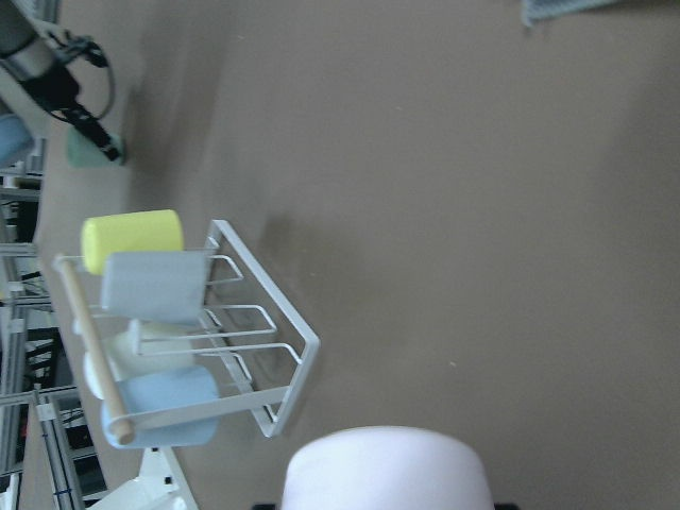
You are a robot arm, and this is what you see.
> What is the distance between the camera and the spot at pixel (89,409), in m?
1.109 meters
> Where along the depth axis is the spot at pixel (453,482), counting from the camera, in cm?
16.1 centimeters
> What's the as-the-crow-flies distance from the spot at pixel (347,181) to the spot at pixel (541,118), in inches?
7.0 inches
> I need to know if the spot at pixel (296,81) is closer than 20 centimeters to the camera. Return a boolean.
false
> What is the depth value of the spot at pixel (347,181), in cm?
43.1 centimeters
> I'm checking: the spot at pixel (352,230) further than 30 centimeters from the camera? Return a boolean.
true
